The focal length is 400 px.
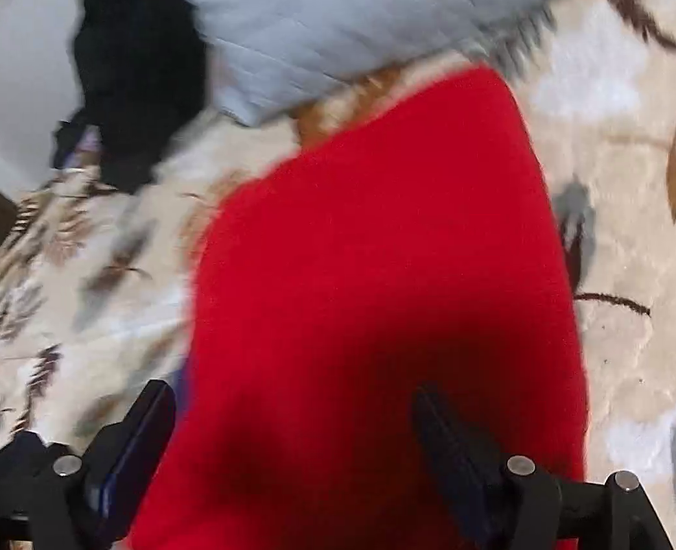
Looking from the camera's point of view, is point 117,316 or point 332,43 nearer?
point 332,43

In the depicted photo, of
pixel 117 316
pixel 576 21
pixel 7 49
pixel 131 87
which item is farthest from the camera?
pixel 7 49

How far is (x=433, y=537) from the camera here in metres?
0.11

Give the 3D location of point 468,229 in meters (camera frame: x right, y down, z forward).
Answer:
(0.056, -0.019, 0.163)

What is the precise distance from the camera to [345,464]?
0.449ft

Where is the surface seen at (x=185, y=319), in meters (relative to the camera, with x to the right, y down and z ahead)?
(-0.114, 0.034, 0.281)

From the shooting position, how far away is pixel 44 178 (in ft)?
3.40

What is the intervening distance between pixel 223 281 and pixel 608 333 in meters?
0.19

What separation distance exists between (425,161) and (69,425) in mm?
351

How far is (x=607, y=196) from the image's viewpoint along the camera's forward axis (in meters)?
0.17

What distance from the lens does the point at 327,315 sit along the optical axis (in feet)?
0.56

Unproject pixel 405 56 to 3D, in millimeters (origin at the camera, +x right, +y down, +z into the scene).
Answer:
(61, -180, 294)

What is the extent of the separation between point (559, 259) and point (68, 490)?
173mm

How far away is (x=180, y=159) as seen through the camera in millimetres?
429

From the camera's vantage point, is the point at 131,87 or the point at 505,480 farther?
the point at 131,87

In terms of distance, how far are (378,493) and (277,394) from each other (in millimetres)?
60

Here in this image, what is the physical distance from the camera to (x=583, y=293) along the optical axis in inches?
6.09

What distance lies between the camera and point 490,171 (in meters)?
0.17

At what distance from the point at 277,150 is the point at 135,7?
37.9 cm

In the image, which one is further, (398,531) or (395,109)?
(395,109)

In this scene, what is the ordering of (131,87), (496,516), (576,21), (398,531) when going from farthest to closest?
(131,87) > (576,21) > (398,531) > (496,516)

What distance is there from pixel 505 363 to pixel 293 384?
3.33 inches

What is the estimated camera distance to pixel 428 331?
0.493 ft
